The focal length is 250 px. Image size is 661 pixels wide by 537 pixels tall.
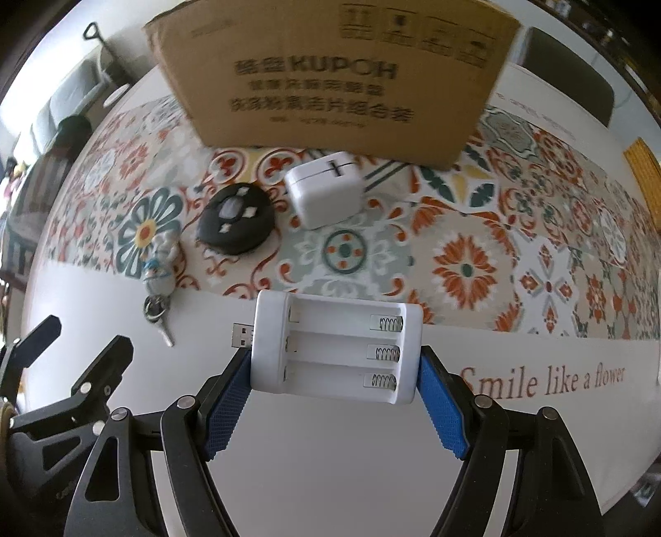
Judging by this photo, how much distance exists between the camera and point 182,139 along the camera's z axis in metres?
0.21

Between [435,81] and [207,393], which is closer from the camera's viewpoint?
[207,393]

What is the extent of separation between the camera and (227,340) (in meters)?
0.16

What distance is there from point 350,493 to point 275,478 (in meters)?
0.05

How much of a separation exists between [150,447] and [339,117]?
0.691 ft

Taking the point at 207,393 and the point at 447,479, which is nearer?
the point at 207,393

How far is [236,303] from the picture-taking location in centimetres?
16.7

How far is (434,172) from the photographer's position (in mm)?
192

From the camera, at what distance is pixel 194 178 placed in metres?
0.20

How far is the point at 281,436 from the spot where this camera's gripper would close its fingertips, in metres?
0.07

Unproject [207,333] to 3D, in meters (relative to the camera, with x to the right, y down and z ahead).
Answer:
(-0.090, 0.034, 0.162)

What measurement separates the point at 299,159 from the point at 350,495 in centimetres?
26.4

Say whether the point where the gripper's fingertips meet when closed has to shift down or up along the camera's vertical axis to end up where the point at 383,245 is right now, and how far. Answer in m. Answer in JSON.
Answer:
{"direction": "up", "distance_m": 0.064}

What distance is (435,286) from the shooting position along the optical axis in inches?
6.57

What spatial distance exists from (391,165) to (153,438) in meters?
0.23

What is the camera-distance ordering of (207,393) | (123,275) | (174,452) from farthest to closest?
(123,275) → (207,393) → (174,452)

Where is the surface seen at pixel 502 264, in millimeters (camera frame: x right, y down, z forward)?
(133, -15, 170)

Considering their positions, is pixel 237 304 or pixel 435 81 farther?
pixel 237 304

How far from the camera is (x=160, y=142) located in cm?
21.8

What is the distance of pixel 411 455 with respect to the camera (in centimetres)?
13.8

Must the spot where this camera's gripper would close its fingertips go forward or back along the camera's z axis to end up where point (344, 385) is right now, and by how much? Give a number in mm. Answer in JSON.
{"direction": "back", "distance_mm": 26}

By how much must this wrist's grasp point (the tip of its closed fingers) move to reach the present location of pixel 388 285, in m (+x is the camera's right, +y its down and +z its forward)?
(0.035, -0.036, 0.038)

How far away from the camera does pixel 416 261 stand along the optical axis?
0.17 metres

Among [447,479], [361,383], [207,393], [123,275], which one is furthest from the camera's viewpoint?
[123,275]

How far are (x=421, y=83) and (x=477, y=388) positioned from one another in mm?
203

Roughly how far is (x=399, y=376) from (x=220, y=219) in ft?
0.47

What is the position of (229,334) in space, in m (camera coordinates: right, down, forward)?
(-0.071, 0.034, 0.161)
